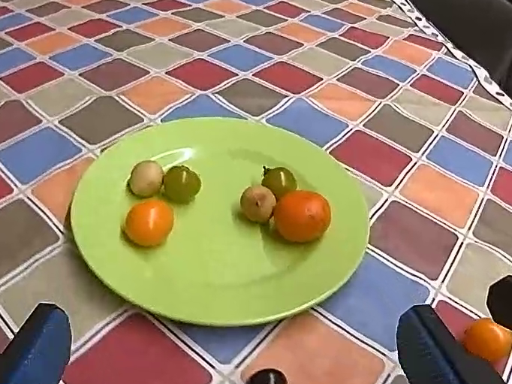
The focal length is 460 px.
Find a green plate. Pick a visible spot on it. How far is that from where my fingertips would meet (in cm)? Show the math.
Where the fingertips would meet: at (232, 305), depth ≈ 13.1 cm
Green plate: at (217, 283), depth ≈ 29.6 cm
Forward = object depth - fingertip depth = 29.6 - 13.1 = 16.5 cm
Right of the fingertips ≈ -1.0 cm
Down from the fingertips ≈ 2.9 cm
Total distance = sqrt(forward^2 + right^2 + down^2) = sqrt(16.5^2 + (-1.0)^2 + 2.9^2) = 16.8 cm
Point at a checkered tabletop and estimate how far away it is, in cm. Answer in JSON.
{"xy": [390, 95], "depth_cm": 54.2}
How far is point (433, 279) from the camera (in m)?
0.318
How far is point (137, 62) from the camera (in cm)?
56.0
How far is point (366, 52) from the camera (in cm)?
65.0
